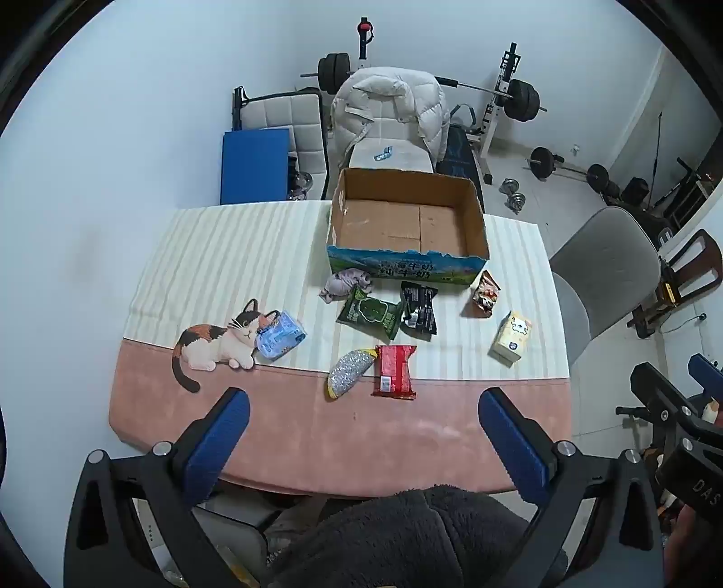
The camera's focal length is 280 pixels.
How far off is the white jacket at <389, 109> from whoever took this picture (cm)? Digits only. 116.2
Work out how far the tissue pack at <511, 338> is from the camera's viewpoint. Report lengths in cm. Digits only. 52.9
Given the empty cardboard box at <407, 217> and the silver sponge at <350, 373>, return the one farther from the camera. empty cardboard box
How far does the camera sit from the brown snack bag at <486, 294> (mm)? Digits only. 578
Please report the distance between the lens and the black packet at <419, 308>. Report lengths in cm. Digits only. 58.1
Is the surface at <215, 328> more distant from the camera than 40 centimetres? yes
